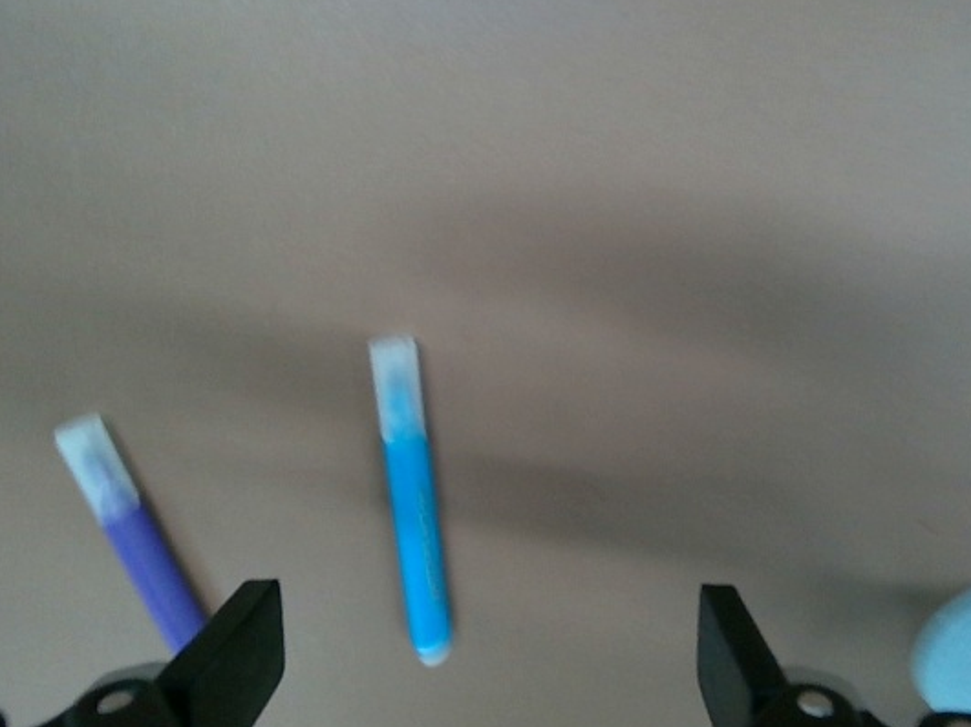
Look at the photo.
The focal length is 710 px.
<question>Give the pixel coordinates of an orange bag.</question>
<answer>I'd need a view that shows the orange bag, and this one doesn't.</answer>
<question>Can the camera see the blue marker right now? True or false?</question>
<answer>True.</answer>
